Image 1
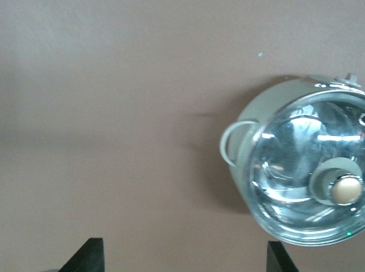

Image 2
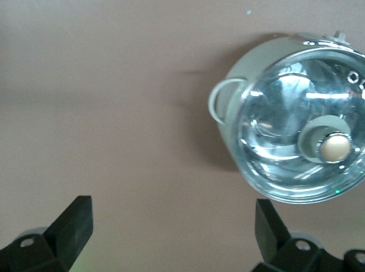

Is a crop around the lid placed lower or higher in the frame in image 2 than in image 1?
Higher.
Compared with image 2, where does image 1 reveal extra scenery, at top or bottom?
Top.
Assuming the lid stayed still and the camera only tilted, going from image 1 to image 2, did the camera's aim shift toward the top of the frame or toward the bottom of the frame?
Toward the bottom of the frame.
